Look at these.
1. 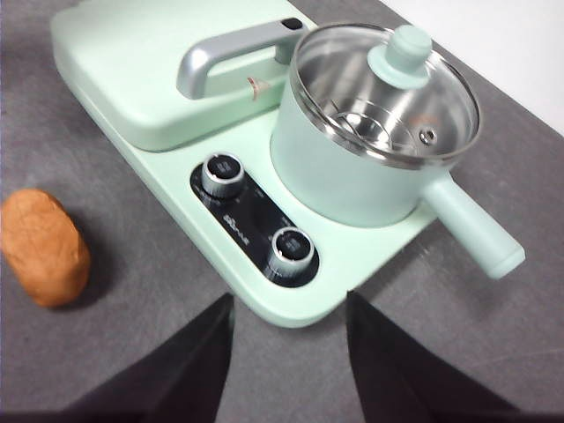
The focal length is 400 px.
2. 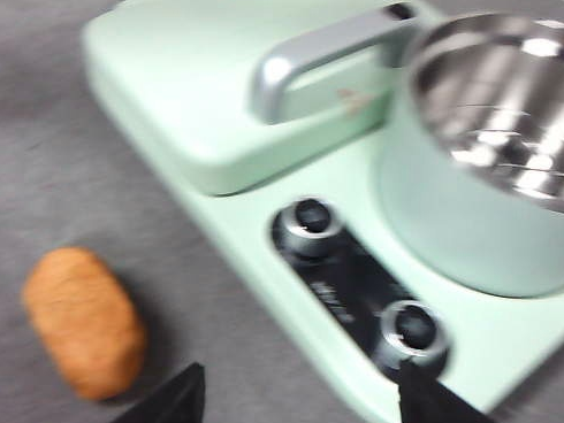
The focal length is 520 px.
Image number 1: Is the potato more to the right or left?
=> left
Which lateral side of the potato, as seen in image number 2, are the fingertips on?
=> right
